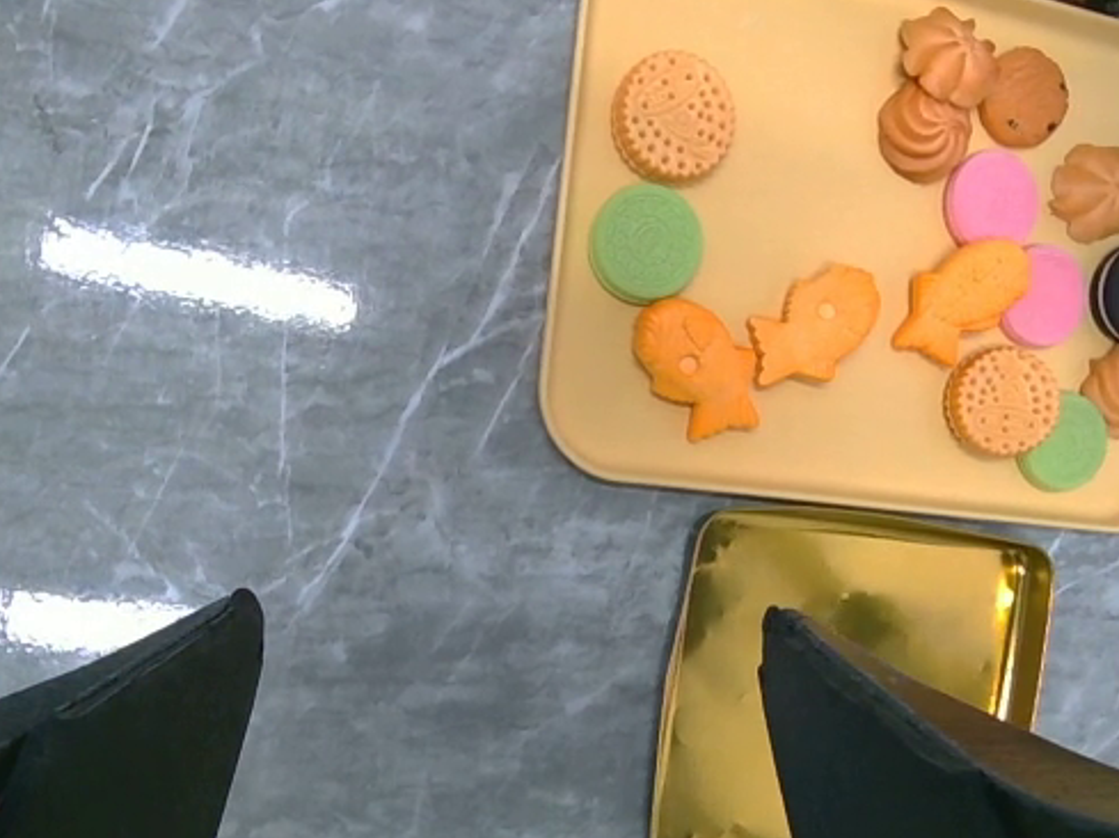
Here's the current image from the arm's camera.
If the photo is rotated 180 degrees, on which side of the tan cookie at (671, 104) does the pink disc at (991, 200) appear, right or left? Format: JSON
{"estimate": "left"}
Which side of the tan cookie, right or left in the camera view, faces away from the pink disc? Format: JSON
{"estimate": "left"}
